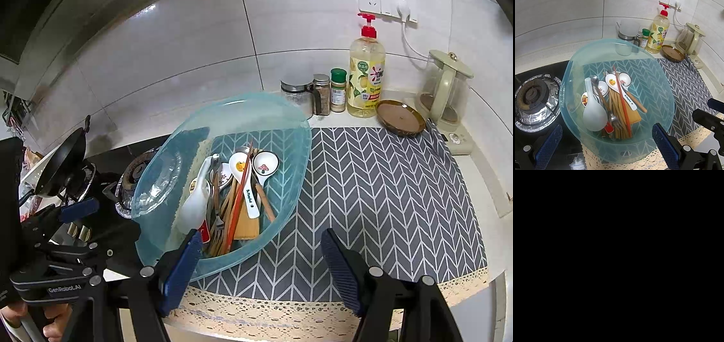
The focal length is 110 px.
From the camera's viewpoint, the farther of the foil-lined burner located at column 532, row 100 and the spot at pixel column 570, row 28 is the spot at pixel column 570, row 28.
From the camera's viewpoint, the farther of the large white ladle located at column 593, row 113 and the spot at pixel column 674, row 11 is the spot at pixel column 674, row 11.
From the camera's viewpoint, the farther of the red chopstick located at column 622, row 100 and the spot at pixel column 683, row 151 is the red chopstick located at column 622, row 100.
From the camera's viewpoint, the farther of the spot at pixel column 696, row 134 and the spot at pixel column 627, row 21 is the spot at pixel column 627, row 21.
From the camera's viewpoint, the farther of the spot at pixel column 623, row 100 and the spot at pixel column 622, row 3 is the spot at pixel column 622, row 3.
